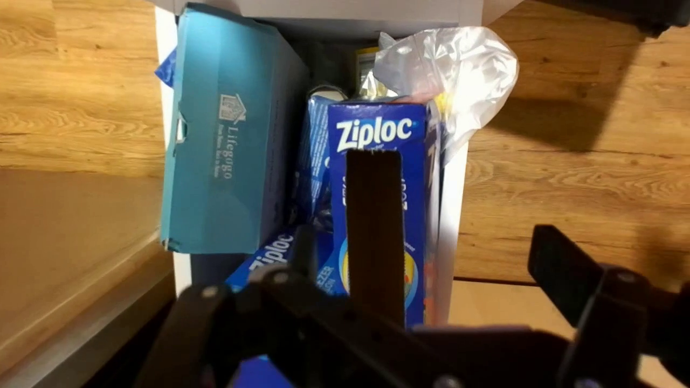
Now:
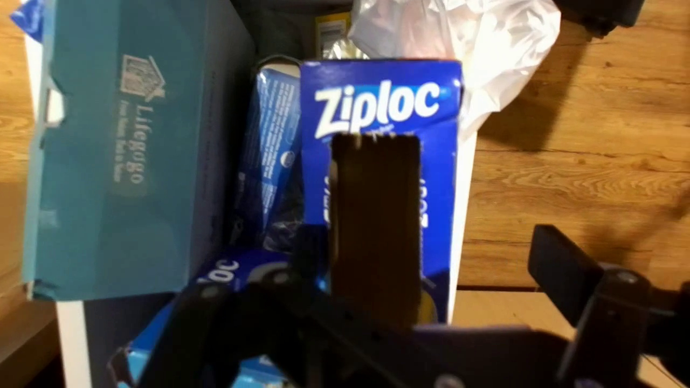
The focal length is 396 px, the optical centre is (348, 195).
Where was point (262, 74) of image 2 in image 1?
[312, 99]
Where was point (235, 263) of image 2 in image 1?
[291, 237]
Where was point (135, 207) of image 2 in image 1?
[226, 194]
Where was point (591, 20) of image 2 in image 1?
[643, 21]
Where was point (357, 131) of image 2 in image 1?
[361, 148]
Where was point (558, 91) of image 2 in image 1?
[608, 92]
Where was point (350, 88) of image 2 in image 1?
[357, 121]
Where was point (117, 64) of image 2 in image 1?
[217, 101]
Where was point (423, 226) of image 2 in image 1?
[407, 209]
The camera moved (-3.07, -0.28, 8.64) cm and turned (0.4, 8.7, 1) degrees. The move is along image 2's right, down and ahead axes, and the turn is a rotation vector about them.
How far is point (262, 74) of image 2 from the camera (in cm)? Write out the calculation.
Same point in image 1: (312, 99)
Lens distortion: small
Corrected for the turn = (312, 99) rotated by (-0.4, -8.7, -1) degrees = (248, 101)
Disparity in y = 101 − 74 = 27 px
Pixels from centre = 101 − 195 = -94 px
Depth = (focal length × move down − pixels from centre × move ahead) / disparity = (396 × (-0.28) − (-94) × 8.64) / 27 = (-110.88 − (-812.16)) / 27 = 701.28 / 27 = 26.0 cm
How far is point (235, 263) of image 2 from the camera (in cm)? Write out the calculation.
Same point in image 1: (291, 237)
Lens distortion: small
Corrected for the turn = (291, 237) rotated by (-0.4, -8.7, -1) degrees = (228, 243)
Disparity in y = 243 − 263 = -20 px
Pixels from centre = 243 − 195 = 48 px
Depth = (focal length × move down − pixels from centre × move ahead) / disparity = (396 × (-0.28) − 48 × 8.64) / (-20) = (-110.88 − 414.72) / (-20) = -525.6 / (-20) = 26.3 cm
